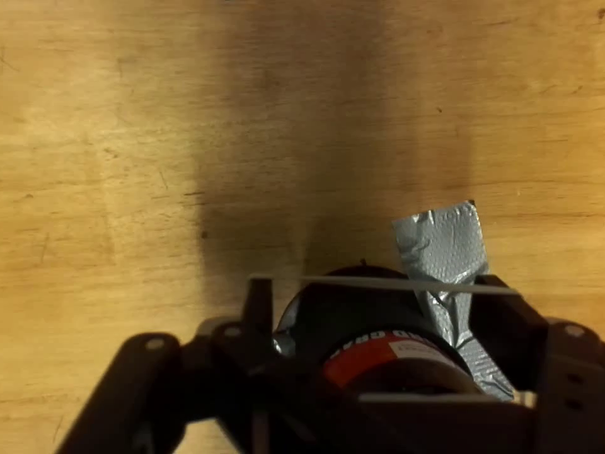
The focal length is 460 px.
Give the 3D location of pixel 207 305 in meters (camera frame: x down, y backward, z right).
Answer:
(0.045, -0.266, -0.055)

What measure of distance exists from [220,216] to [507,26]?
18.4 cm

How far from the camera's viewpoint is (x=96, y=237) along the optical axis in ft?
0.84

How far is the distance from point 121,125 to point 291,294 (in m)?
0.13

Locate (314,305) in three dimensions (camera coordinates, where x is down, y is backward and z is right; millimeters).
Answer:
(43, -256, 7)

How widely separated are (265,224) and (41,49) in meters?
0.15

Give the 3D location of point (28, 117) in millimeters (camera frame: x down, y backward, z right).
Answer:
(-59, -245, -148)

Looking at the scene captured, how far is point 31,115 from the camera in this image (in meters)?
0.24

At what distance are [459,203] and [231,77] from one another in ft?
0.47

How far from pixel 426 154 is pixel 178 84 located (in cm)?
13.9

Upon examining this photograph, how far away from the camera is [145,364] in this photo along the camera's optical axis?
0.332ft

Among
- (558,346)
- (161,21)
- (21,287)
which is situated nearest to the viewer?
(558,346)

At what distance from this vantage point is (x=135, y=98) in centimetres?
24.6

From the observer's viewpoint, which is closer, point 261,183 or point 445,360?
point 445,360

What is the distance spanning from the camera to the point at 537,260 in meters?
0.27

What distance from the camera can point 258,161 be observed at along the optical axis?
253mm

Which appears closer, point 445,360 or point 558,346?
point 558,346

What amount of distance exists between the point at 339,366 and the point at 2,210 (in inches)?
8.07

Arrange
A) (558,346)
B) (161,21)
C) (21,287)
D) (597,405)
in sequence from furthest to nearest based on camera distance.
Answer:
(21,287), (161,21), (558,346), (597,405)

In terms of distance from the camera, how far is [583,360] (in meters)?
0.10

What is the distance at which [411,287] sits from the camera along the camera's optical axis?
263mm

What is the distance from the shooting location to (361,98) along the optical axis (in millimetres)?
250
